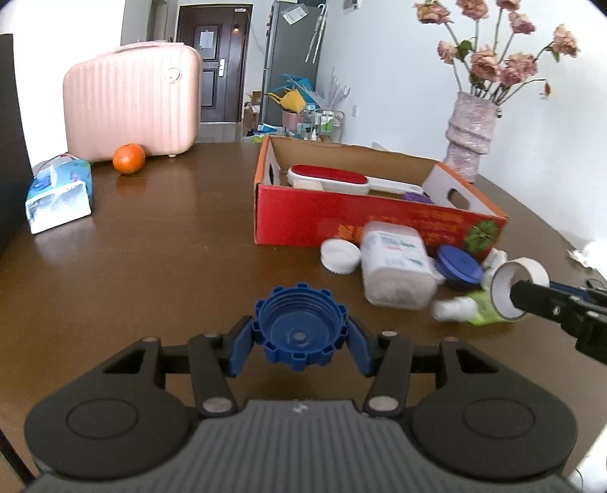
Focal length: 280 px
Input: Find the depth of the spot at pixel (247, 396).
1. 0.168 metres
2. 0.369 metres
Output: 1. 0.168 metres
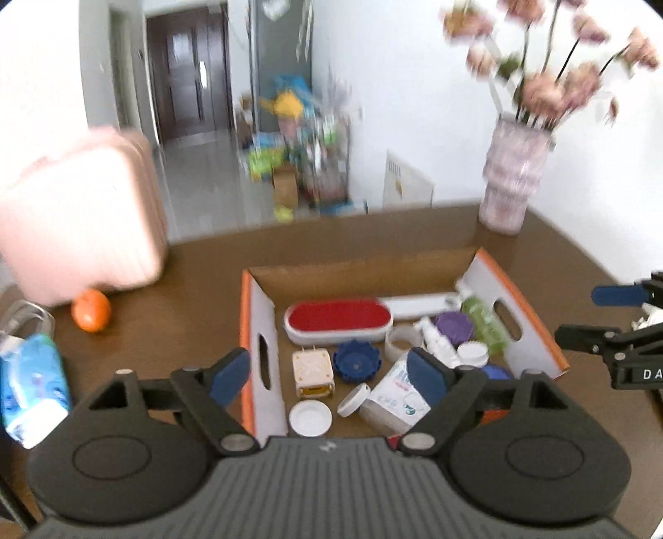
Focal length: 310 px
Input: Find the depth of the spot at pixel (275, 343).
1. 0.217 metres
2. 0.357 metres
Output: 2. 0.357 metres
